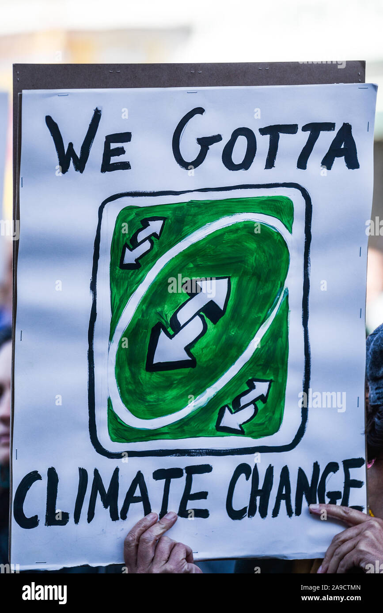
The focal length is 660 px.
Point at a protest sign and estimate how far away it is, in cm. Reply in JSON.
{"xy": [188, 319], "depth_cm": 84.4}
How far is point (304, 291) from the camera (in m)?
0.85
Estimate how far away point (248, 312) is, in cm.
84.3
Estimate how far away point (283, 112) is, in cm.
84.5
